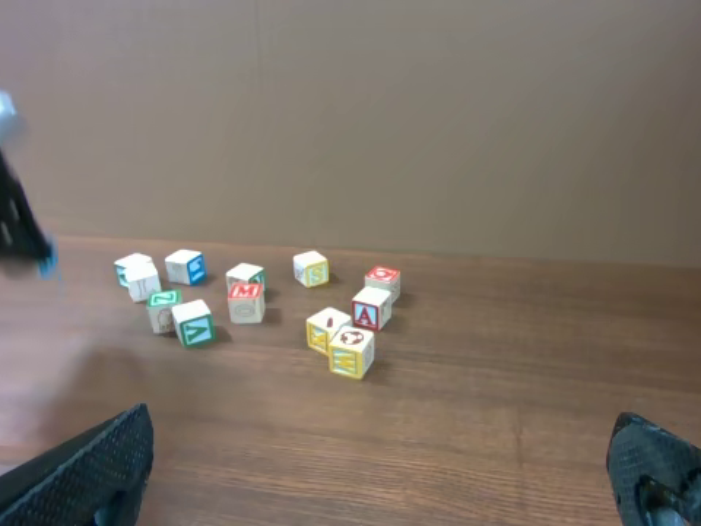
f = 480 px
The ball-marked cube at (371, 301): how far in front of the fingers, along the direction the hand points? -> Approx. 33.1 centimeters
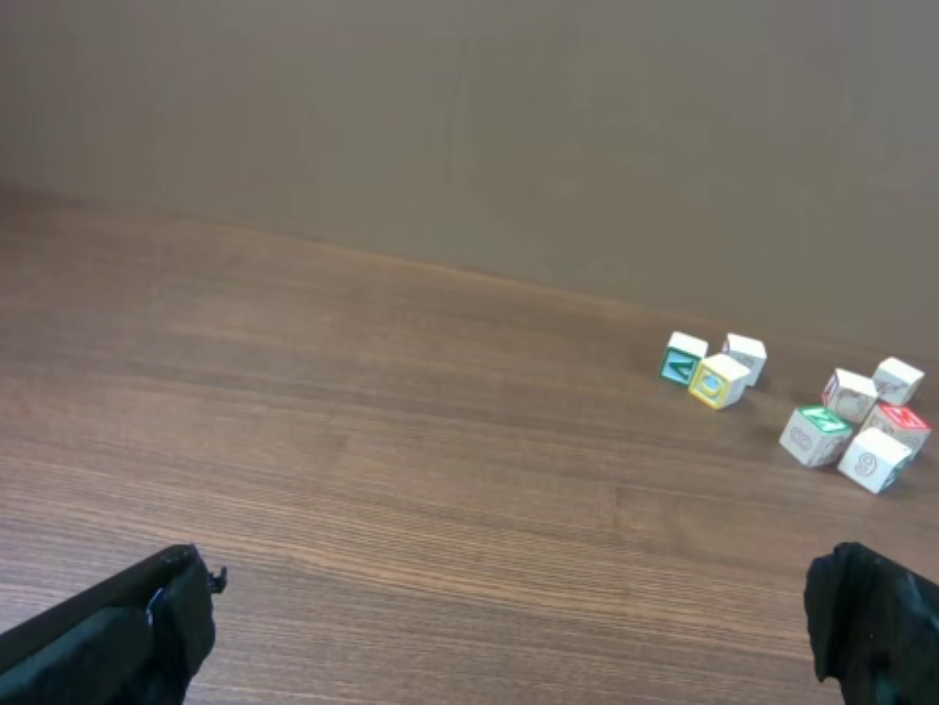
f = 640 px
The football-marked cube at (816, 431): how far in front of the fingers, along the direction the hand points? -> Approx. 29.9 centimeters
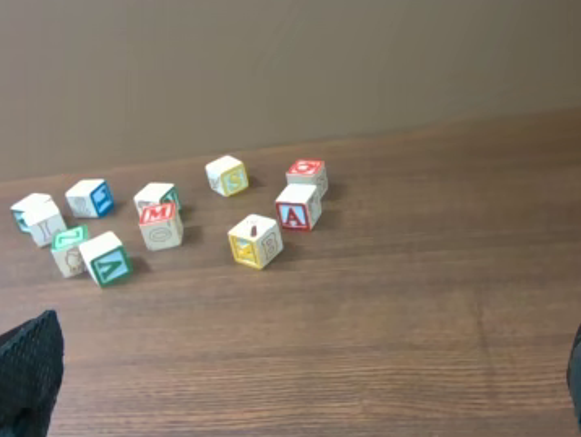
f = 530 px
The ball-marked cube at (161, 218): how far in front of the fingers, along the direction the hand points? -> Approx. 33.2 centimeters
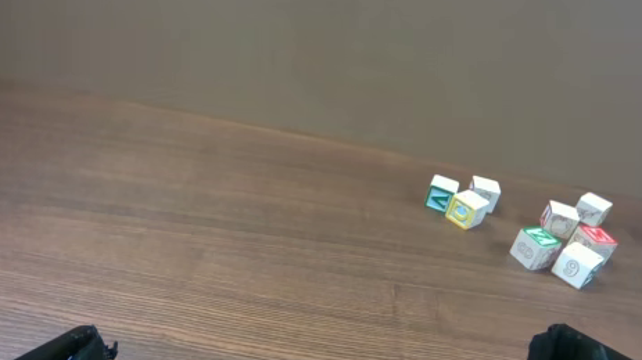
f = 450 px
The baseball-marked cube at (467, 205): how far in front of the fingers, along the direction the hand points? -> Approx. 35.7 centimeters
